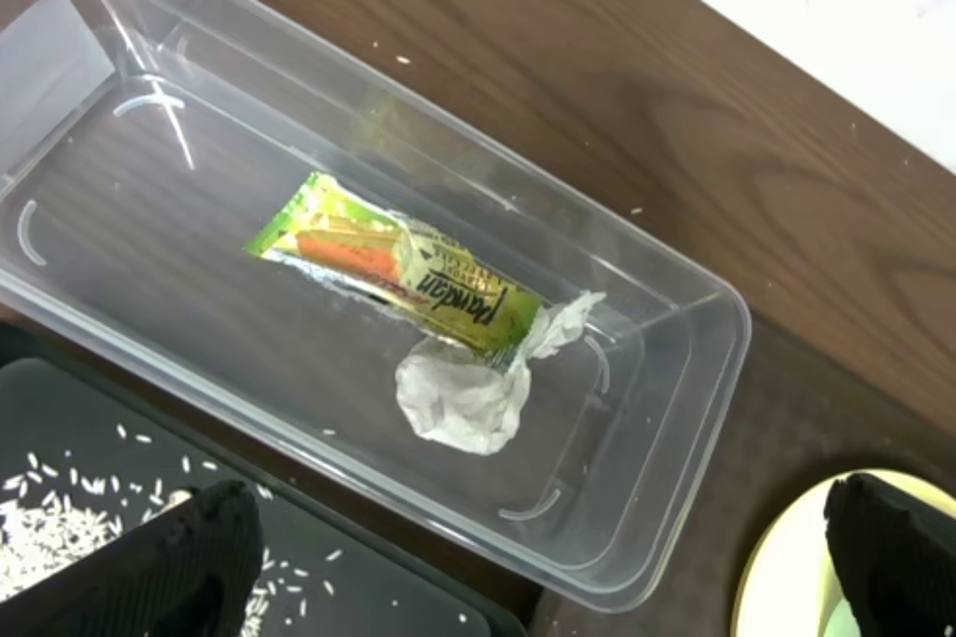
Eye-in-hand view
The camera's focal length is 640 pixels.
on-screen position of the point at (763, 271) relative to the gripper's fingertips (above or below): above
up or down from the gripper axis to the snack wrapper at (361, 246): down
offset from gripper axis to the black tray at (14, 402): left 224 millimeters; down 90 millimeters
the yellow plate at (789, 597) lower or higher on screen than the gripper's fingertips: lower
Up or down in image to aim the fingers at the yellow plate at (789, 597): down
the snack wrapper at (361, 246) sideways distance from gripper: left 85 millimeters
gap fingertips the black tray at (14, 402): 283 millimeters
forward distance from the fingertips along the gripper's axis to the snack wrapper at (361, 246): 211 millimeters
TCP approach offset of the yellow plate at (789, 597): 152 millimeters
